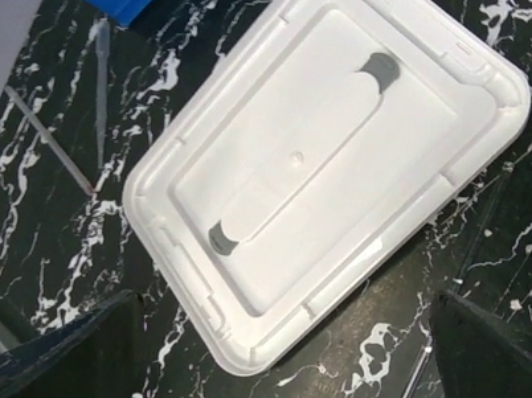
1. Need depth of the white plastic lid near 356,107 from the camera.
38.6 centimetres.
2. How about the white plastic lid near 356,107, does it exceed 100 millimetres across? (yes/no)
Yes.
